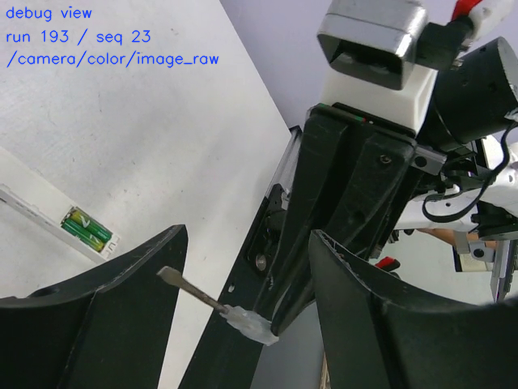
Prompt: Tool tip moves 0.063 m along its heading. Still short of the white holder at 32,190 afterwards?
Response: Yes.

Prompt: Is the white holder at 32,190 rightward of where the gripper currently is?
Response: No.

